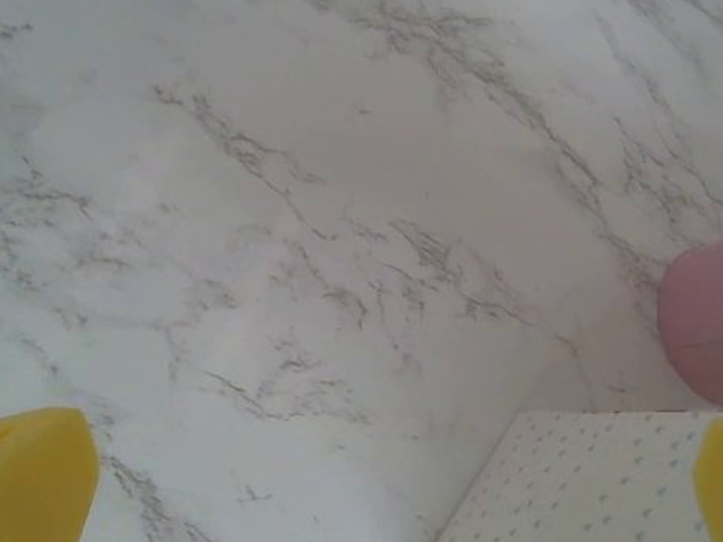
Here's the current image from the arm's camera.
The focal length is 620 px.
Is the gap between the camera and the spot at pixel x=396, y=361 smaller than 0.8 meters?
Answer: Yep
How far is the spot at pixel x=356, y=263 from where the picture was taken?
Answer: 0.328 meters
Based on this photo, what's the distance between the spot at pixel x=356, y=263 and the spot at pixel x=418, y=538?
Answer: 0.140 meters
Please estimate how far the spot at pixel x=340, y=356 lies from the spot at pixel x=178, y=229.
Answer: 0.101 meters
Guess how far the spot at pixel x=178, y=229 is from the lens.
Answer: 0.304 meters
